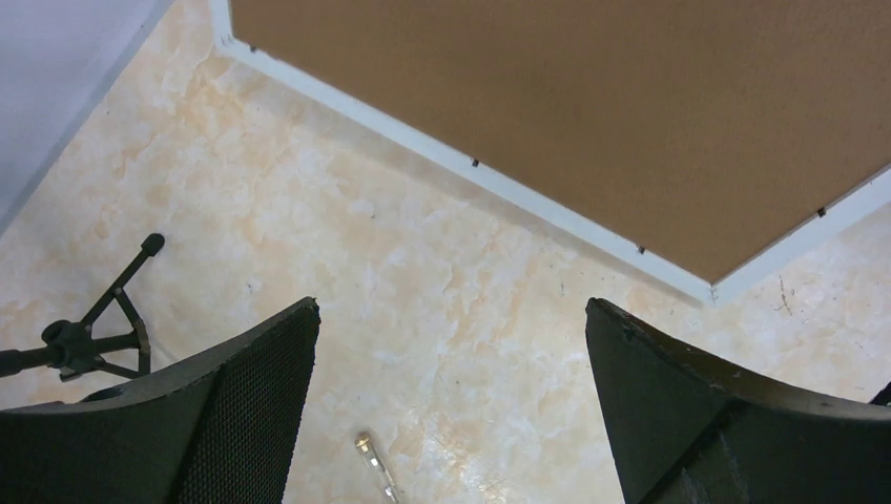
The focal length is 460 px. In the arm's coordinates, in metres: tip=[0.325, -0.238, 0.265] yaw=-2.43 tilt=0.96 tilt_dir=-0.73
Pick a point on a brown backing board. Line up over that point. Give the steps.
Brown backing board: at (688, 116)
Going straight down, the gripper lands at: (505, 298)
Gap right in the image ≈ 0.117 m
Gap up in the image ≈ 0.109 m
Image right, in the arm's axes = (cos(yaw), sin(yaw)) = (cos(-2.43), sin(-2.43)) = (-0.757, -0.653)
Image up, in the arm's axes = (-sin(yaw), cos(yaw)) = (0.653, -0.757)
Move = gap right × image right + gap up × image up = 0.117 × (-0.757, -0.653) + 0.109 × (0.653, -0.757) = (-0.017, -0.159) m
Target = tip + move = (0.325, -0.238) + (-0.017, -0.159) = (0.308, -0.397) m
Length of the move = √((-0.017)² + (-0.159)²) = 0.160 m
Lined up before the move (within 0.02 m)? 0.160 ≥ 0.02, so no
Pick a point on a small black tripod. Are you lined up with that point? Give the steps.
Small black tripod: at (73, 352)
Going straight down, the gripper lands at: (505, 298)
Gap right in the image ≈ -0.333 m
Gap up in the image ≈ -0.043 m
Image right, in the arm's axes = (cos(yaw), sin(yaw)) = (cos(-2.43), sin(-2.43)) = (-0.757, -0.653)
Image up, in the arm's axes = (-sin(yaw), cos(yaw)) = (0.653, -0.757)
Move = gap right × image right + gap up × image up = -0.333 × (-0.757, -0.653) + (-0.043) × (0.653, -0.757) = (0.224, 0.250) m
Target = tip + move = (0.325, -0.238) + (0.224, 0.250) = (0.549, 0.012) m
Length of the move = √(0.224² + 0.250²) = 0.336 m
Lined up (within 0.02 m)? 0.336 ≥ 0.02, so no
